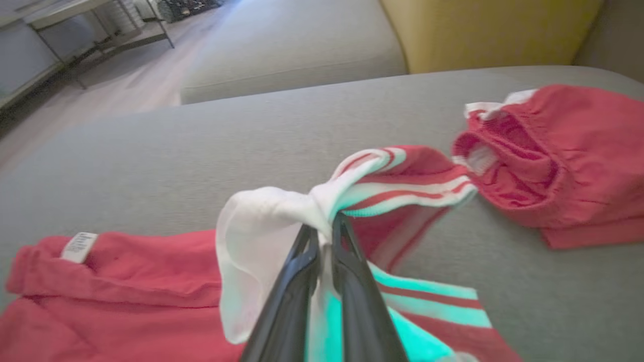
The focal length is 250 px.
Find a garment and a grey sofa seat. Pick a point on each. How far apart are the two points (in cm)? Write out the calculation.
Garment: at (549, 147), depth ≈ 18.0 cm
Grey sofa seat: at (289, 44), depth ≈ 57.7 cm
Difference in the image plane ≈ 41.0 cm
Depth difference = 57.7 - 18.0 = 39.7 cm
Straight-line distance = sqrt(difference in the image plane^2 + depth difference^2) = sqrt(41.0^2 + 39.7^2) = 57.1 cm
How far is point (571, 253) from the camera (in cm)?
17.6
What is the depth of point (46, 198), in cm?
32.6
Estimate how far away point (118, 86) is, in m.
1.643
